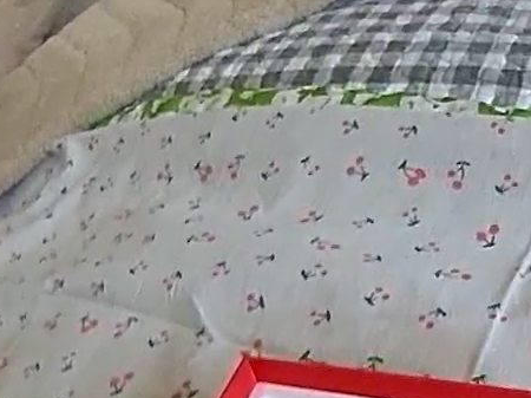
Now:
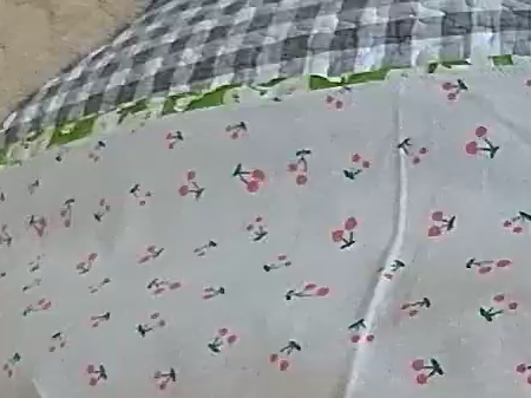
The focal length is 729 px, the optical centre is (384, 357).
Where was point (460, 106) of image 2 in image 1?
out of view
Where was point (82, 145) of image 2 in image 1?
[260, 112]
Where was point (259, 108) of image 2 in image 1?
[430, 117]
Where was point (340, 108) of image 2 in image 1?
[501, 133]
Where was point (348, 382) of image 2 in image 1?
[482, 347]
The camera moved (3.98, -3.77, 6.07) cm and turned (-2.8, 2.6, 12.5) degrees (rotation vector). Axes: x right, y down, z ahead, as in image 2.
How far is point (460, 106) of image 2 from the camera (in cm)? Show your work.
Same point in image 1: out of view, so can't triangulate
Estimated depth ≈ 32.2 cm
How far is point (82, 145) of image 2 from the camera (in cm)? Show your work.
Same point in image 1: (260, 112)
Lens distortion: too large to triangulate
Estimated depth ≈ 40.3 cm
